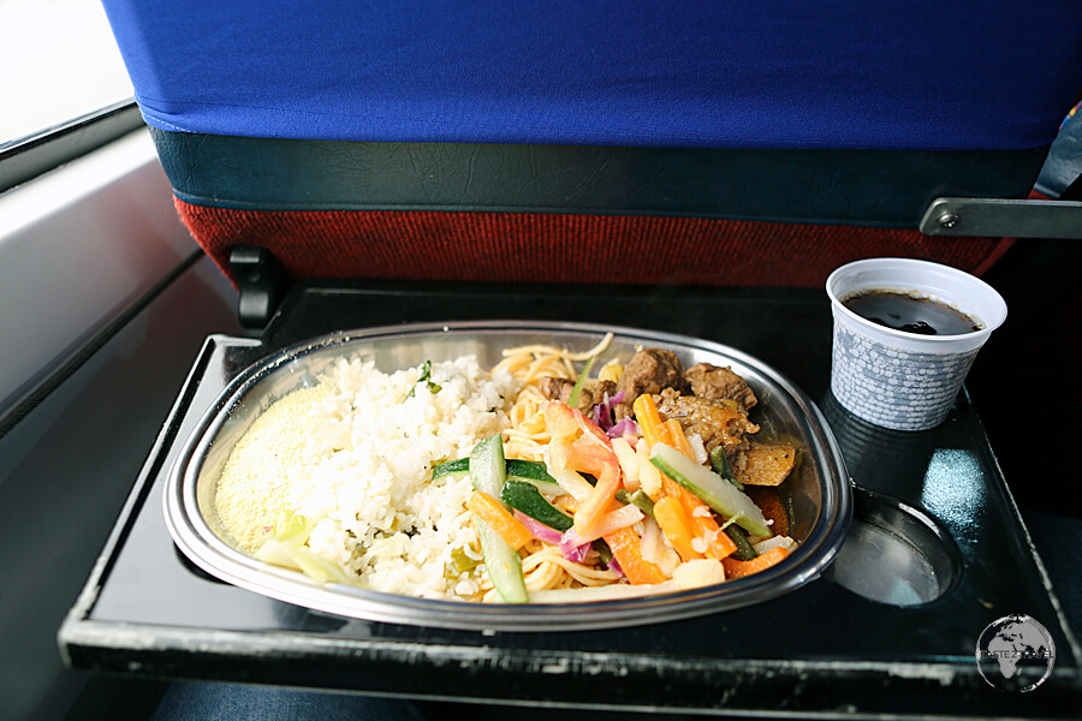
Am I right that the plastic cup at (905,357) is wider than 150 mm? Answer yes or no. No.
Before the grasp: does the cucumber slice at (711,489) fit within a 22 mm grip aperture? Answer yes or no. Yes.
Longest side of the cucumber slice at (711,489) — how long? 54 mm.
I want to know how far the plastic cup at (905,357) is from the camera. 303 mm.
